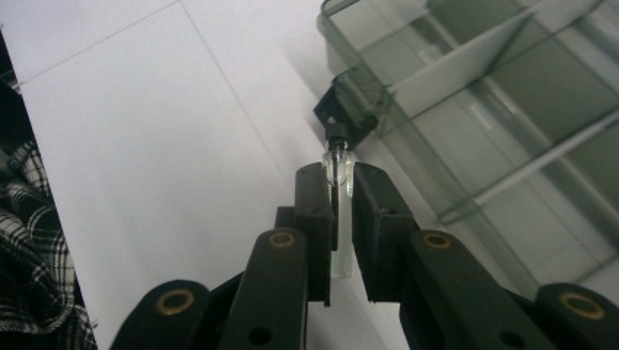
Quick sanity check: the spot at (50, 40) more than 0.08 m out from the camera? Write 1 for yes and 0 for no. 1
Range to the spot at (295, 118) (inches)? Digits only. 6.4
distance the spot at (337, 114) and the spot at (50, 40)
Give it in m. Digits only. 0.187
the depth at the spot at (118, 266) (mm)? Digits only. 148
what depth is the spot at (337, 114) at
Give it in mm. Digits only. 141
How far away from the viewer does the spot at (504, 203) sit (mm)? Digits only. 137
